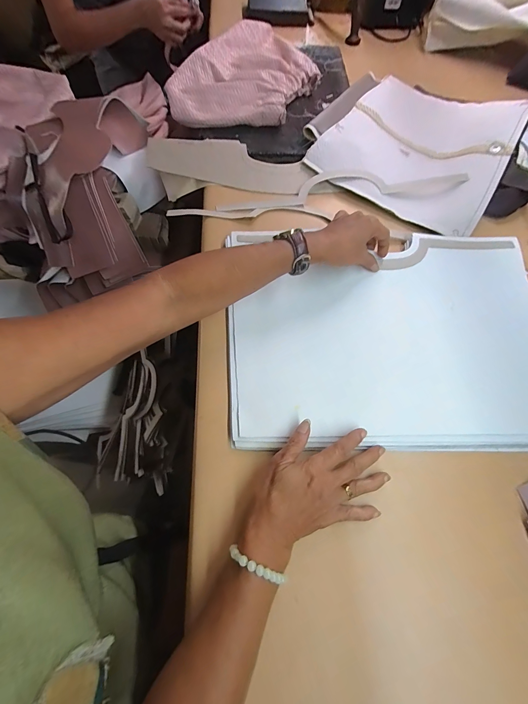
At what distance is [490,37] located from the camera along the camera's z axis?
0.66 meters

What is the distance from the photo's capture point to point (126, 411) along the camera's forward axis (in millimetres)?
715

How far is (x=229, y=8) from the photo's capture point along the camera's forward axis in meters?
0.97

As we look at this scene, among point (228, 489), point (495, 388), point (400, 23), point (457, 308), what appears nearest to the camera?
point (228, 489)

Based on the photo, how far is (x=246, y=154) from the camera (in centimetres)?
50.3

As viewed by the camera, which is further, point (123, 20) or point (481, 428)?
point (123, 20)

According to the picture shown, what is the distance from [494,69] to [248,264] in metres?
0.89

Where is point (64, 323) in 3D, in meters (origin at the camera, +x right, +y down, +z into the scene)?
(-0.135, -0.019, 0.196)

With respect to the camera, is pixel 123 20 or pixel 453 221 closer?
pixel 453 221

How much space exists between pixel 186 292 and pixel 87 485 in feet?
2.35

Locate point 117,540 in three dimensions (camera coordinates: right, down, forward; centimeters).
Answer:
(-19.4, 25.0, 38.5)

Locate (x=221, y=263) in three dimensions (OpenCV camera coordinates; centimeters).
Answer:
(-4.3, -9.1, 29.8)

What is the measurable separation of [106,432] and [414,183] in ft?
2.92

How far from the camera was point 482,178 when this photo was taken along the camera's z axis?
0.47 m

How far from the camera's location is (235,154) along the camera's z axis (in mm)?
499

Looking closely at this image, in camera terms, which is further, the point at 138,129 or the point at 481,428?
the point at 138,129

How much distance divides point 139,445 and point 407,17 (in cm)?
126.5

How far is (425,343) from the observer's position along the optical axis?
1.285 ft

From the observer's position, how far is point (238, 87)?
1.721 feet

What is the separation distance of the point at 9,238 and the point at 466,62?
1.22 m

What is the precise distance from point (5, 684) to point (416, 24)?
1.31 m

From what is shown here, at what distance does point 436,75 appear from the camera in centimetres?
71.8

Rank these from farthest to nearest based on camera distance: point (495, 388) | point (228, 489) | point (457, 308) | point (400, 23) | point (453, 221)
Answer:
point (400, 23) > point (453, 221) > point (457, 308) > point (495, 388) > point (228, 489)
